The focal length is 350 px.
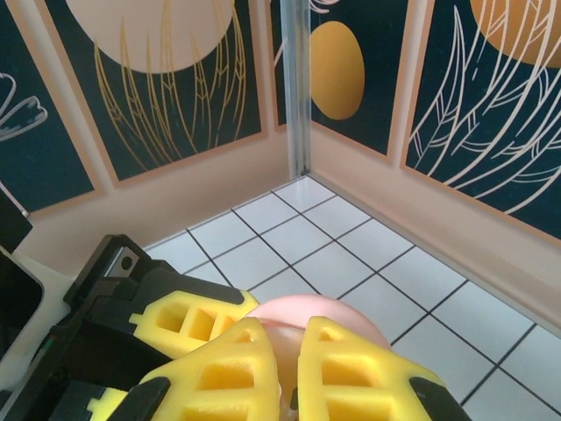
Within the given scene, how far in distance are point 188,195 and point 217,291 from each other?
616 mm

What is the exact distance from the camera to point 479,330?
470 millimetres

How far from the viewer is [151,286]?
0.127 metres

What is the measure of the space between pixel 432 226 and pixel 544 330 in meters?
0.215

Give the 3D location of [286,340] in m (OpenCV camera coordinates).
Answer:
(0.002, 0.033, 0.090)

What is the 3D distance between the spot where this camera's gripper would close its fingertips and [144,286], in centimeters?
6.3

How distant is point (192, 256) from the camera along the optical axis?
620 mm

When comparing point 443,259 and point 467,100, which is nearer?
point 467,100

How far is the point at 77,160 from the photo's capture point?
22.40 inches

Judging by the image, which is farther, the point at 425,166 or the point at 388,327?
the point at 425,166

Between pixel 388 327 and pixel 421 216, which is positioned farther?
pixel 421 216

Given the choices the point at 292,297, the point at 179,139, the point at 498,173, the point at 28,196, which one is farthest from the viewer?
the point at 179,139

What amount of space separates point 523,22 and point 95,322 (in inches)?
19.40

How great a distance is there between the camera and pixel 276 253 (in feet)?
2.002

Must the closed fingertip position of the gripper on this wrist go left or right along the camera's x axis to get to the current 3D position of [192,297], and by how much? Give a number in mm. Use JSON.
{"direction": "left", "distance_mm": 34}

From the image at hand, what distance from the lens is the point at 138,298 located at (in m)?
0.124

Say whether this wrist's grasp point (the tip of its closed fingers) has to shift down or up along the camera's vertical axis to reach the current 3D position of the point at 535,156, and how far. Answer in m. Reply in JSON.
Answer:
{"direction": "up", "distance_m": 0.106}

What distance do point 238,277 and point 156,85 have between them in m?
0.353

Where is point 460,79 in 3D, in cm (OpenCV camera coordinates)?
(24.3, -18.2, 46.3)

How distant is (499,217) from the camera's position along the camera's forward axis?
49.5cm

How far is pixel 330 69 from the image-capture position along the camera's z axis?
66.0 centimetres

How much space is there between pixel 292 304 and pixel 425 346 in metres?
0.430

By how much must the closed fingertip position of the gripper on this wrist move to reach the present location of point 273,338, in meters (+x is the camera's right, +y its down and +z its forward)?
(-0.004, -0.006, -0.013)

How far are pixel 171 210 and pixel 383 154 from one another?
0.430 metres

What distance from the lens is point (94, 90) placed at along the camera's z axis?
1.757ft

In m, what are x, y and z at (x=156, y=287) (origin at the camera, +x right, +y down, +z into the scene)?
(-0.046, 0.027, 0.127)

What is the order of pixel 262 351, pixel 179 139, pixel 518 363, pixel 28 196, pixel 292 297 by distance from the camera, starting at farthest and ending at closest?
pixel 179 139, pixel 28 196, pixel 518 363, pixel 292 297, pixel 262 351
